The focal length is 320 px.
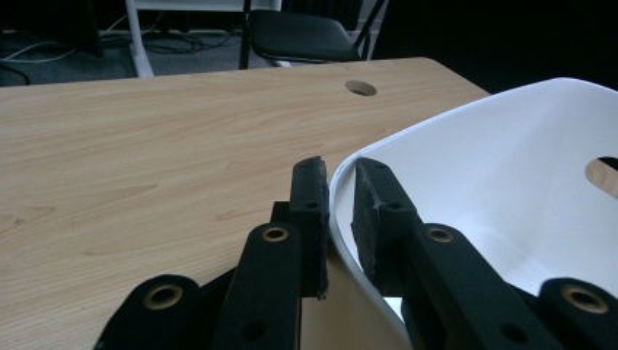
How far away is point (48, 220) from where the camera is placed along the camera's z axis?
9.08 inches

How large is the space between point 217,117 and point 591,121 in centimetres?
33.8

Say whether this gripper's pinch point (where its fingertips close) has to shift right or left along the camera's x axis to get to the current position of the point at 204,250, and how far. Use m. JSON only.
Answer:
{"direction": "left", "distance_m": 0.087}

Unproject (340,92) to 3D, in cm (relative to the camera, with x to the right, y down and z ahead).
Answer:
(4.6, -12.1, 46.3)

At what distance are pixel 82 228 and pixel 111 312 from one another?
0.075 metres

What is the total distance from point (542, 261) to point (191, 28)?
2166 millimetres

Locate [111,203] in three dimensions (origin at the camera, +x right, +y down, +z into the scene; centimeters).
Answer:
(-15.8, 2.2, 25.1)

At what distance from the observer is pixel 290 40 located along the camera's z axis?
1043 mm

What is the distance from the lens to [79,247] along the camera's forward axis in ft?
0.721

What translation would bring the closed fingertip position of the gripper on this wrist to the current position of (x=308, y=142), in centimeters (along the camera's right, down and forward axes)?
(-1.0, -4.5, 24.6)

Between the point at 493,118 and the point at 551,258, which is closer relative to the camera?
the point at 493,118

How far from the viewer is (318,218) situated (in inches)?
3.14

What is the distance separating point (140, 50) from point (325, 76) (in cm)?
147.3

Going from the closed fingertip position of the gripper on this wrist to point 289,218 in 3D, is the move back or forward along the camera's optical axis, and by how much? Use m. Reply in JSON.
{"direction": "back", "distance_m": 0.032}

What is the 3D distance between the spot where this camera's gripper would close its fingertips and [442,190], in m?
0.139

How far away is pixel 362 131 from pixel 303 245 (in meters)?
0.330

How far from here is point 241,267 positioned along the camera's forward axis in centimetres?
6.2

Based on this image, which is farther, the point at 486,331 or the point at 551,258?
the point at 551,258

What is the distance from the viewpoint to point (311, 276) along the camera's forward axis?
81mm

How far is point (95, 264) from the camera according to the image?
0.699ft

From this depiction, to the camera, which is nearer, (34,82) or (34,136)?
(34,136)

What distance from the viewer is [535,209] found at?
0.863 feet

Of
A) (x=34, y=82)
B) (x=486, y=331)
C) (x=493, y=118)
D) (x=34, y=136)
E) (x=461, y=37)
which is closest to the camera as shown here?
(x=486, y=331)

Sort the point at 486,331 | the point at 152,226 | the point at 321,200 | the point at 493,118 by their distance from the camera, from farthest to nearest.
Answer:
the point at 152,226
the point at 493,118
the point at 321,200
the point at 486,331

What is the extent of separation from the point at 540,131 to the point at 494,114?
0.057 metres

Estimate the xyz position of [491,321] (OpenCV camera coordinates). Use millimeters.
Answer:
(28, 22, 48)

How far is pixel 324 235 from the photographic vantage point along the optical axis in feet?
0.267
